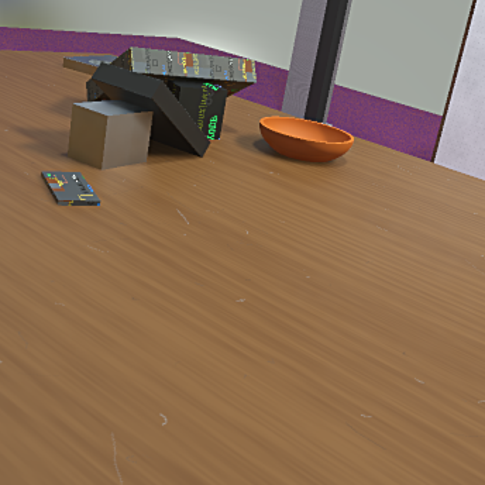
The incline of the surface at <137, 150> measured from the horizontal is 90 deg.
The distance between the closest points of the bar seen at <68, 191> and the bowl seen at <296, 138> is 26.3 cm.
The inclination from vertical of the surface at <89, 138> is 0 deg.
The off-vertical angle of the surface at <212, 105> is 0 deg.
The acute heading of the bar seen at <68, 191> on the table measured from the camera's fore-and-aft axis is 29 deg.
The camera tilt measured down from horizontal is 21 deg.
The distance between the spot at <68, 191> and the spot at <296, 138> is 30.8 cm.
